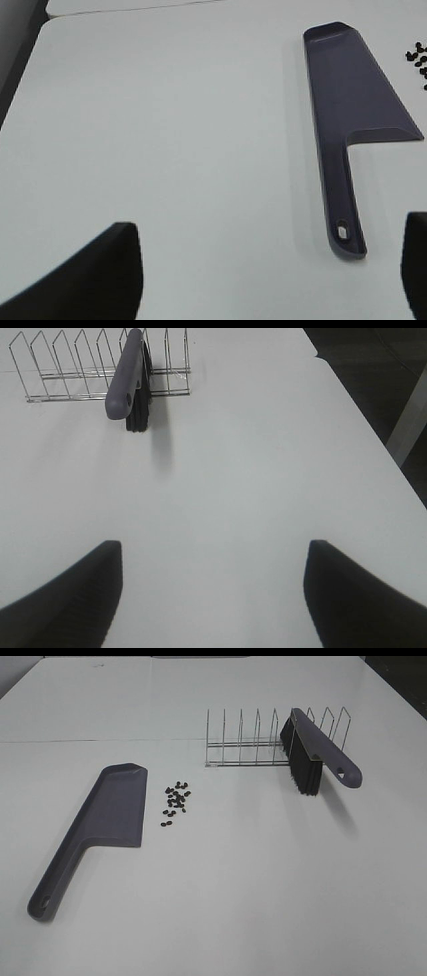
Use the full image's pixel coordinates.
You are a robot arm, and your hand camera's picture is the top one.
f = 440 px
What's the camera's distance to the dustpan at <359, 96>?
The camera depth at the dustpan at <359, 96> is 19.4 in.
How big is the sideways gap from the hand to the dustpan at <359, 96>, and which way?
The lateral offset of the dustpan at <359, 96> from the gripper fingertips is 4.3 in to the right.
